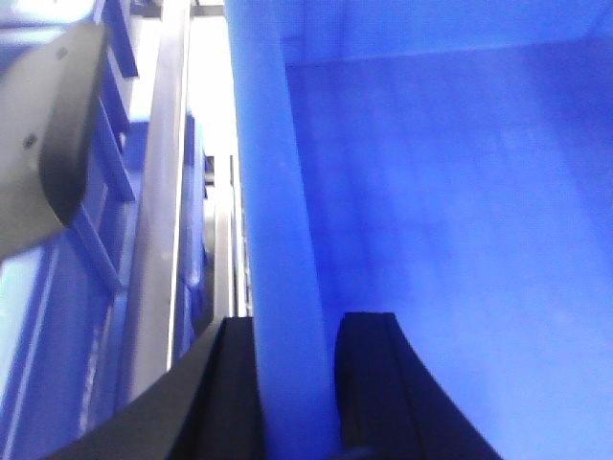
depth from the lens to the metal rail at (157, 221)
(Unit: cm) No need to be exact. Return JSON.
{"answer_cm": 40}
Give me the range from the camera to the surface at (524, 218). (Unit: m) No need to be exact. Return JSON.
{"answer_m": 0.29}
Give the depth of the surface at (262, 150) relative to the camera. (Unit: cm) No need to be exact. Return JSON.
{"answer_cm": 12}
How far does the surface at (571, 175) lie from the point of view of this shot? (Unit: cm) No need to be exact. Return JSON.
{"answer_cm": 30}
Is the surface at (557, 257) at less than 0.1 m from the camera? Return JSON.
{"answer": false}
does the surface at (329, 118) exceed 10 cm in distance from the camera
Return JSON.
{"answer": true}
